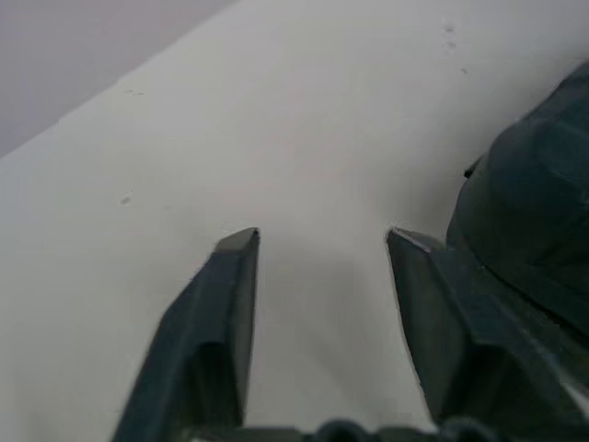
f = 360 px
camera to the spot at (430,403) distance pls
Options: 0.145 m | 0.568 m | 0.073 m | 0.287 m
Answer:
0.073 m
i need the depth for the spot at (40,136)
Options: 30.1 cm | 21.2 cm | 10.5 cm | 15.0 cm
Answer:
21.2 cm
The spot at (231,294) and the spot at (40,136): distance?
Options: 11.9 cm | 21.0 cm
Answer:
21.0 cm
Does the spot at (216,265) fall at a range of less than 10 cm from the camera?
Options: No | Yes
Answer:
Yes
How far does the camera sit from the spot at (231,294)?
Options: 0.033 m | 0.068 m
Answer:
0.068 m
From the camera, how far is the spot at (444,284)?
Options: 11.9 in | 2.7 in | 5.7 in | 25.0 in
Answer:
2.7 in
